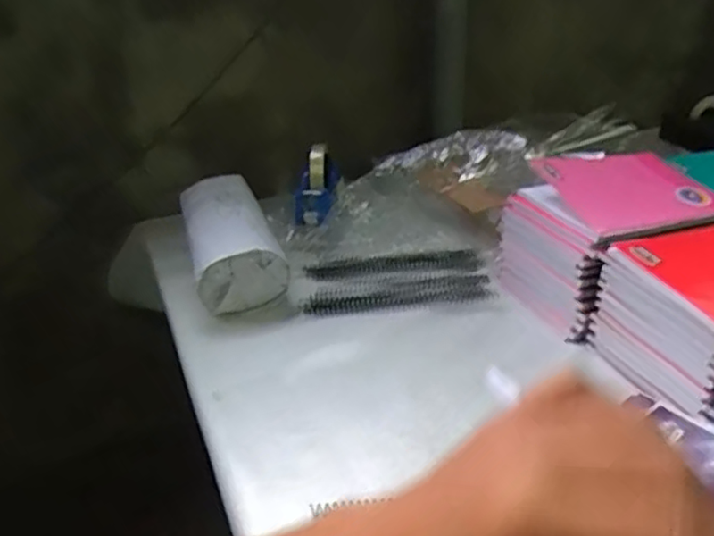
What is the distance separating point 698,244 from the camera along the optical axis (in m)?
0.633

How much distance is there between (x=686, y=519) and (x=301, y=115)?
3.889ft

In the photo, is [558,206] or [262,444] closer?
[262,444]

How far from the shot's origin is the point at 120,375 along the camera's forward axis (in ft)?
3.783

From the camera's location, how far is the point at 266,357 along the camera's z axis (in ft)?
2.202

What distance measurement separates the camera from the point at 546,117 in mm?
1282

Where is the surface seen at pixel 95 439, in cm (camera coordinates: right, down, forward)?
(-48.9, 32.0, 120.3)

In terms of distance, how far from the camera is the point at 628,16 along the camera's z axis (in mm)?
1283

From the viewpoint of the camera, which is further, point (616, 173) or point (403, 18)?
point (403, 18)

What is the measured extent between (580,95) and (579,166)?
624 mm

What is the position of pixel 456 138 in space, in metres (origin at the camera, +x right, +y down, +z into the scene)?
(0.136, -0.177, 0.876)

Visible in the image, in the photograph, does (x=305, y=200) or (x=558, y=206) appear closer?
(x=558, y=206)

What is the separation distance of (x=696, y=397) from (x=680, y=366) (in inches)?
1.20

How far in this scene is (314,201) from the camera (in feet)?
2.974

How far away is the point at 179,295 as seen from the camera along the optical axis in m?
0.759

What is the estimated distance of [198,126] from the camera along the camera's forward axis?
0.995m

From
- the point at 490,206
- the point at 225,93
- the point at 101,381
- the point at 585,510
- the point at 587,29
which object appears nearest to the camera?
the point at 585,510

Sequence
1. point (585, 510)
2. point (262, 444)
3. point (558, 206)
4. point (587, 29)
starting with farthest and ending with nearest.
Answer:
point (587, 29) → point (558, 206) → point (262, 444) → point (585, 510)

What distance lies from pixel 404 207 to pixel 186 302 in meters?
0.322

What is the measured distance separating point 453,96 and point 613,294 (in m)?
0.674

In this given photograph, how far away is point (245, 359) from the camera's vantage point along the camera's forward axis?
0.673m

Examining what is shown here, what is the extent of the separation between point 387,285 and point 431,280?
5.7 cm

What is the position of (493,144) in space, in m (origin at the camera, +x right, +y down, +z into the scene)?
(0.180, -0.163, 0.847)
